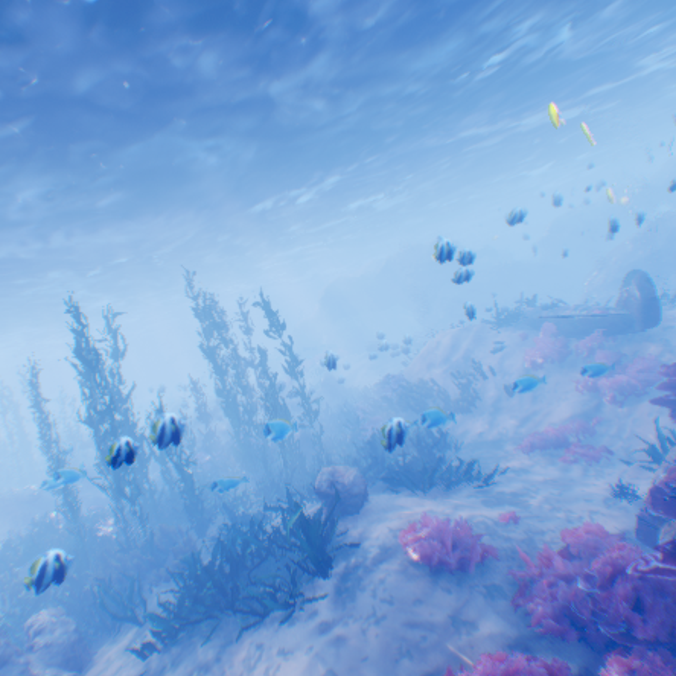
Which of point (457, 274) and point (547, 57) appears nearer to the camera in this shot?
point (457, 274)

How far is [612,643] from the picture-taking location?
23.6 ft

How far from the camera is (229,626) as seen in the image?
30.2ft

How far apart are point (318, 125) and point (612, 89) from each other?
57.8 feet

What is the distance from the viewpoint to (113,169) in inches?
620

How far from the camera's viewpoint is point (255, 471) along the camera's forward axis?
18941 mm

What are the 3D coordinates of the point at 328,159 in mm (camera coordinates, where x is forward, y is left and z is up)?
(22182, 553, 8311)

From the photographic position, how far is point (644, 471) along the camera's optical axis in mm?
12775

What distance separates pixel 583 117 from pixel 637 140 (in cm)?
1943

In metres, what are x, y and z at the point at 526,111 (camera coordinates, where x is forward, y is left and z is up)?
(25.12, -9.32, 11.47)

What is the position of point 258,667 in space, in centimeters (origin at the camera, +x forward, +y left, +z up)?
(800, 133, -528)

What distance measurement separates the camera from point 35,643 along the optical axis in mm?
10180

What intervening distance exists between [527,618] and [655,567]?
8.55 feet

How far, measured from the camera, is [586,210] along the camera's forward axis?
43.1 meters

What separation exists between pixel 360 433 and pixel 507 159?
2404 cm

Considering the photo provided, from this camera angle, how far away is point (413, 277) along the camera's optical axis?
43099mm

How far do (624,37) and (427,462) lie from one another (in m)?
18.3

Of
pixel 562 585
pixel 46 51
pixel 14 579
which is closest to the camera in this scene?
pixel 562 585

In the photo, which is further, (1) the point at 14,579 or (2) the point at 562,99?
(2) the point at 562,99

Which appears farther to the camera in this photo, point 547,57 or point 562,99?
point 562,99

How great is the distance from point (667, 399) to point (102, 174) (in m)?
17.1

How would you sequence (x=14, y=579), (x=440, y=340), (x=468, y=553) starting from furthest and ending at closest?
(x=440, y=340) > (x=14, y=579) > (x=468, y=553)

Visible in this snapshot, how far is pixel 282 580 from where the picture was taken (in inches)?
387
